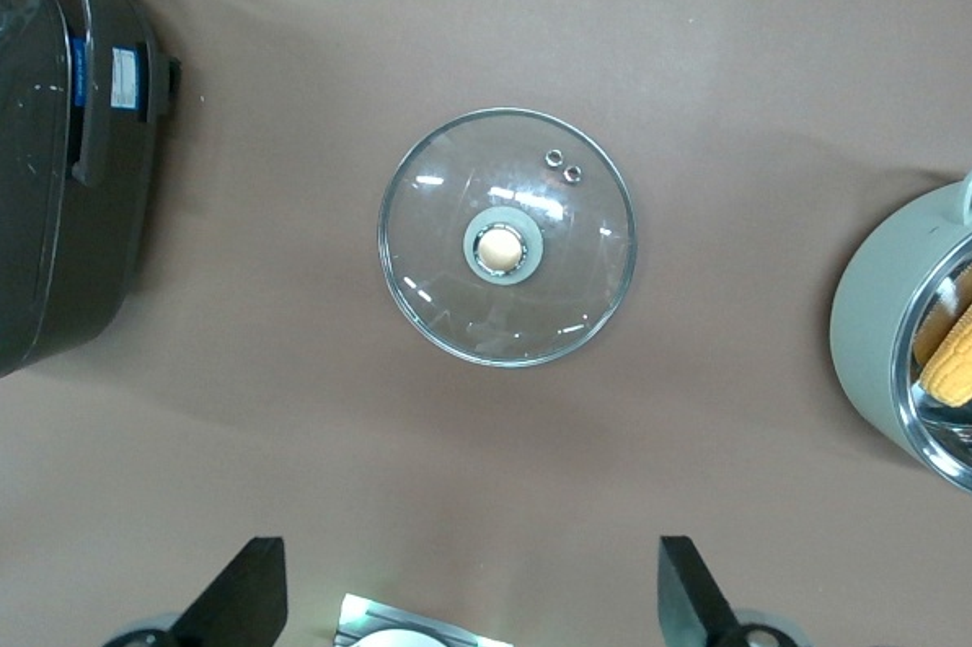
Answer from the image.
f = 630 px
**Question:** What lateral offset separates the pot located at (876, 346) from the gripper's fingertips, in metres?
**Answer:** right 0.290 metres

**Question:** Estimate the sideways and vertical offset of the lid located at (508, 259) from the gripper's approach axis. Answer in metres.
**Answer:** right 0.005 metres / up 0.073 metres

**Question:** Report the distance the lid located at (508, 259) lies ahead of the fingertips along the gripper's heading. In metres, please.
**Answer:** roughly 0.384 metres

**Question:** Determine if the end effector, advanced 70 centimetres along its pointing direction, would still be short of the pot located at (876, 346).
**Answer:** no

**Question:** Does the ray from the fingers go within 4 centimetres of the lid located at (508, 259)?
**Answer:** no

